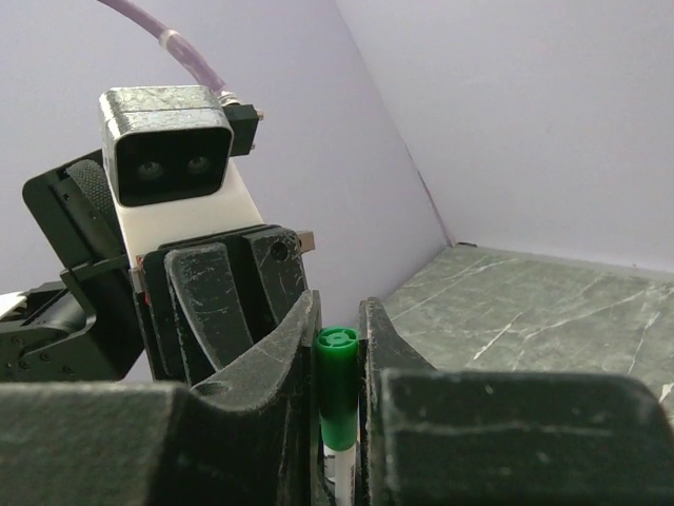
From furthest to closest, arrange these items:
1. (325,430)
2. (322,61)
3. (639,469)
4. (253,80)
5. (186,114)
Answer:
1. (322,61)
2. (253,80)
3. (186,114)
4. (325,430)
5. (639,469)

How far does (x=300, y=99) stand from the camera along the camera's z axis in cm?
78.4

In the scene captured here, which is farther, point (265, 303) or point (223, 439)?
point (265, 303)

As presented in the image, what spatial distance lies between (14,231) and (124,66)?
0.881 feet

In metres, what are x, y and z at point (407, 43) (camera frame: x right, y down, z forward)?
(0.113, -0.335, 0.723)

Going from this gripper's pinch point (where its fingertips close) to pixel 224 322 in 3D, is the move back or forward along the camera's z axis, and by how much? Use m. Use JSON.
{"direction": "forward", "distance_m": 0.023}

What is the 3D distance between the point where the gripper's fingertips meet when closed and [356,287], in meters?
0.730

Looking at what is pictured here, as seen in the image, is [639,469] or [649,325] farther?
[649,325]

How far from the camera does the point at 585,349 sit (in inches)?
21.24

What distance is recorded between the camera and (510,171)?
2.353ft

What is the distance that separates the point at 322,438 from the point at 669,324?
546 mm

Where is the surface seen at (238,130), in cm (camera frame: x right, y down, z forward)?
(-4.1, -5.1, 19.2)

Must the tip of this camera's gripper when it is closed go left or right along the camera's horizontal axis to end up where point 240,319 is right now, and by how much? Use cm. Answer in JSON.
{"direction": "left", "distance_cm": 3.9}

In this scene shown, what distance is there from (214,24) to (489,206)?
54.2 centimetres

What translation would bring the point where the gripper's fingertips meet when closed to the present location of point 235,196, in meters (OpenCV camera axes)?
(-0.047, -0.043, 0.053)

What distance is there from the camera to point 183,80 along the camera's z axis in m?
0.696

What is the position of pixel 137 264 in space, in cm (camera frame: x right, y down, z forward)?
(-7.8, 0.4, 18.2)

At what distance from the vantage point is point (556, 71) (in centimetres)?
55.0

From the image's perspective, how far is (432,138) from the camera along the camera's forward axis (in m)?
0.815

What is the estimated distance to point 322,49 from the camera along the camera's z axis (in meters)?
0.792

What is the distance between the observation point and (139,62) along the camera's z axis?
26.26 inches

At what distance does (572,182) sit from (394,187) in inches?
13.55

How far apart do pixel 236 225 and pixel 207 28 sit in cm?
61.9

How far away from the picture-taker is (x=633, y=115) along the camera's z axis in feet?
1.663

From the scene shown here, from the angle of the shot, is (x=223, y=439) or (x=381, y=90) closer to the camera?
(x=223, y=439)

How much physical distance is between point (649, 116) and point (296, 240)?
0.499 metres

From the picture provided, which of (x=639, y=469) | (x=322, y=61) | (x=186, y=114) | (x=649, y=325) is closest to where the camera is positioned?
(x=639, y=469)
